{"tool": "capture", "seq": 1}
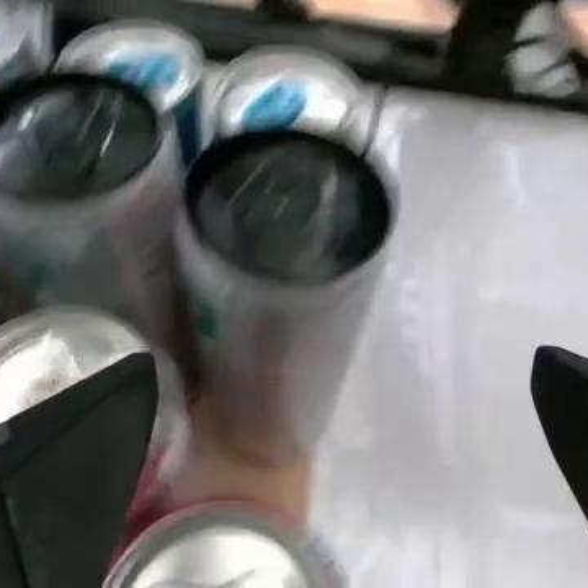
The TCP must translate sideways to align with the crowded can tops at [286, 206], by eleven millimetres to the left.
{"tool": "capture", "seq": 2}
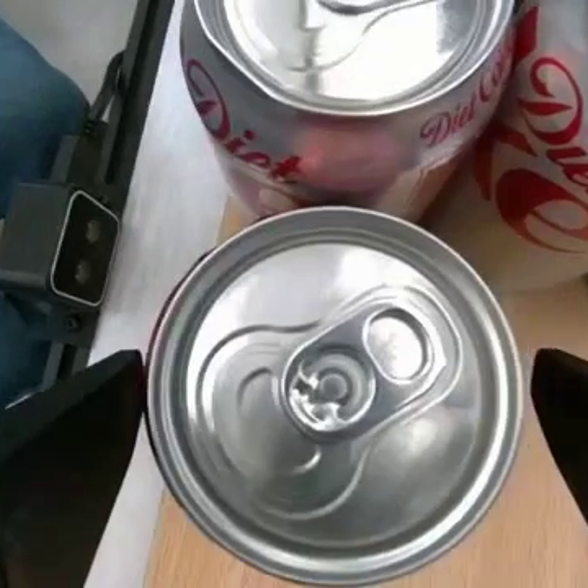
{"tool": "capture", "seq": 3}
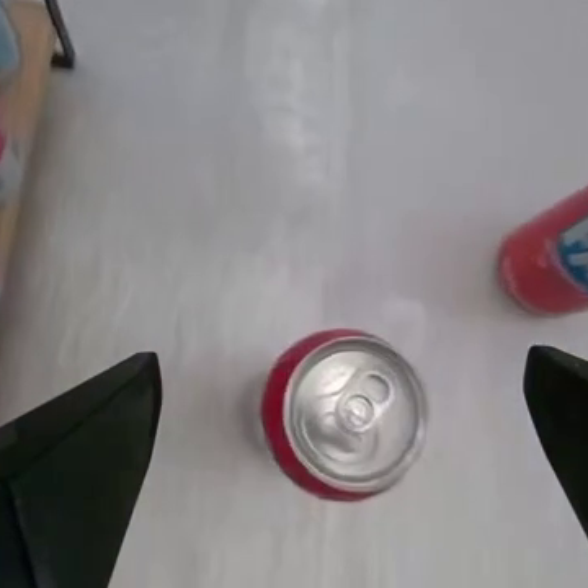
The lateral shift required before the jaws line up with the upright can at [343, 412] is nine millimetres to the right.
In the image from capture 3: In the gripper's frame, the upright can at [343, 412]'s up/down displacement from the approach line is fifty-three millimetres down.
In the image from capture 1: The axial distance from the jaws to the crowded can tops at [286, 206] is thirty-seven millimetres.
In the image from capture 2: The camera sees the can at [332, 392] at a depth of ninety millimetres.
